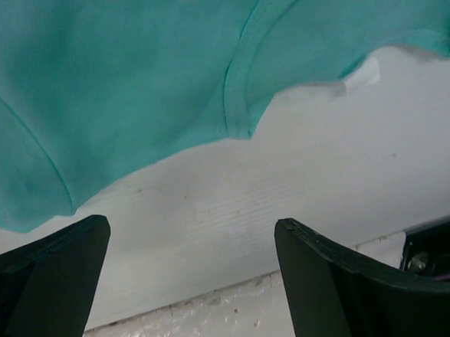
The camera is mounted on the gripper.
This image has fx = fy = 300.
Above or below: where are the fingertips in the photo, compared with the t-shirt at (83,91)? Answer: In the photo, the fingertips are below the t-shirt at (83,91).
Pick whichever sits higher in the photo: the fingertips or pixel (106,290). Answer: The fingertips are higher in the photo.
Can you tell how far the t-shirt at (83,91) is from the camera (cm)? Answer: About 14.9 centimeters from the camera.
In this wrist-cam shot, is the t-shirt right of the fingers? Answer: no
